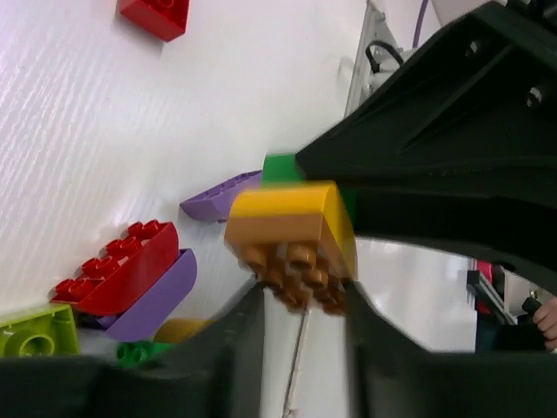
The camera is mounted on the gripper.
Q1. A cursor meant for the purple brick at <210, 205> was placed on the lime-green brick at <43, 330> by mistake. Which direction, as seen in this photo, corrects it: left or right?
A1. Right.

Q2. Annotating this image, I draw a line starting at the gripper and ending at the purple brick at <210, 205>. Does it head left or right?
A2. Left.

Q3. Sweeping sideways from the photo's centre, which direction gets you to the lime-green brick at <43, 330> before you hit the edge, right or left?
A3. Left.

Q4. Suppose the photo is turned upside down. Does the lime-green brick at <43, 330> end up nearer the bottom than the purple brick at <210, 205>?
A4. No.

